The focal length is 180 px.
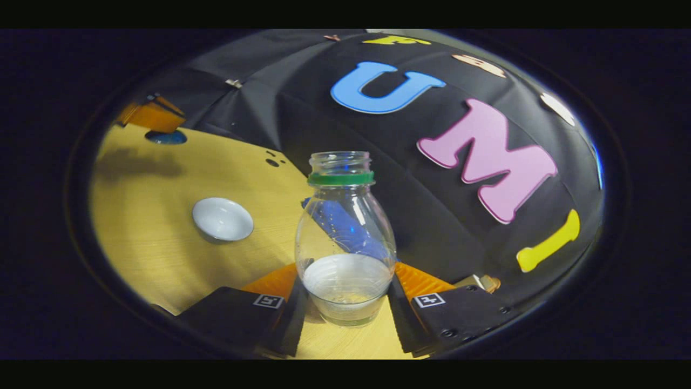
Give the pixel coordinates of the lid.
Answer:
(166, 137)

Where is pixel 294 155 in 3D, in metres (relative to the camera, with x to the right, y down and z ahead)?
(-0.196, -0.186, 0.600)

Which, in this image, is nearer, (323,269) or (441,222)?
(323,269)

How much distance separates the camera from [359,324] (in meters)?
0.106

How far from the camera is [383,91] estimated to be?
1.291ft

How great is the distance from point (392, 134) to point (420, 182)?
16.8 cm

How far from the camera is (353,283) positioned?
8.2cm

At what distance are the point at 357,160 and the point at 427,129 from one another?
0.412 metres

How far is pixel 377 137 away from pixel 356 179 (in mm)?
419

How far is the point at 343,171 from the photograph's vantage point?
0.256 feet

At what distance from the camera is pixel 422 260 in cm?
46.6

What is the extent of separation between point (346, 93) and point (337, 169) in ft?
1.635

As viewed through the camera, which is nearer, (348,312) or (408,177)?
(348,312)

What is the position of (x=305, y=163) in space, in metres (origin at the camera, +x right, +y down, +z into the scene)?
(-0.147, -0.143, 0.589)

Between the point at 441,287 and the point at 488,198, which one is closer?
the point at 441,287

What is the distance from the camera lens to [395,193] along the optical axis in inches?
18.31

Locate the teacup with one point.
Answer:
(222,219)

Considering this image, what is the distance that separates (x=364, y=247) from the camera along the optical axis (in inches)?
3.18

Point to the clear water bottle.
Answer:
[345, 232]

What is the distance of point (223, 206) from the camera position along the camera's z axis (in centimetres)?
20.4
